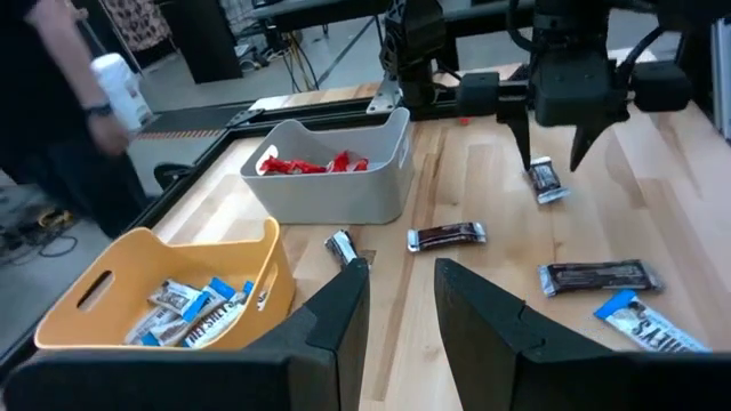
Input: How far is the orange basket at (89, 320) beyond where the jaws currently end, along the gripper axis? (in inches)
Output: about 7.9 inches
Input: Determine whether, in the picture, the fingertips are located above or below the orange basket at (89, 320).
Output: above
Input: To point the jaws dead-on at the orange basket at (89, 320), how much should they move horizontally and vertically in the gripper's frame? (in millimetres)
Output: left 282 millimetres / down 168 millimetres
